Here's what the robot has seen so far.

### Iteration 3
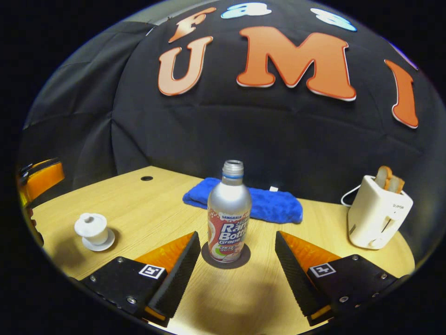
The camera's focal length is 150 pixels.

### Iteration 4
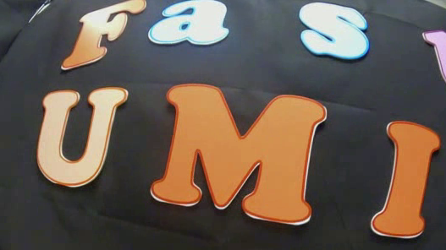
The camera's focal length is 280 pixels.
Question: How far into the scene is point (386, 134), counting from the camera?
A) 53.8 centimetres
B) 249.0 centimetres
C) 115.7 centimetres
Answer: A

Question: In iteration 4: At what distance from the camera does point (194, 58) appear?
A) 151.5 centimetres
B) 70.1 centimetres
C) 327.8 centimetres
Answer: B

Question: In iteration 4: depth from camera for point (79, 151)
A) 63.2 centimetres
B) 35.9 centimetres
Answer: A

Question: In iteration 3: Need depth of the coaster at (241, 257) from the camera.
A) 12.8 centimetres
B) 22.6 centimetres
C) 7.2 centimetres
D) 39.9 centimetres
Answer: B

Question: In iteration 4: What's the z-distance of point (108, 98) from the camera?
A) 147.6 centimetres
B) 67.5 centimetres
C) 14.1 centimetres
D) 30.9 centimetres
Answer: B

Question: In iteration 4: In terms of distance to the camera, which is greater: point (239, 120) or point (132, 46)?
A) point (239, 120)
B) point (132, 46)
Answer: B

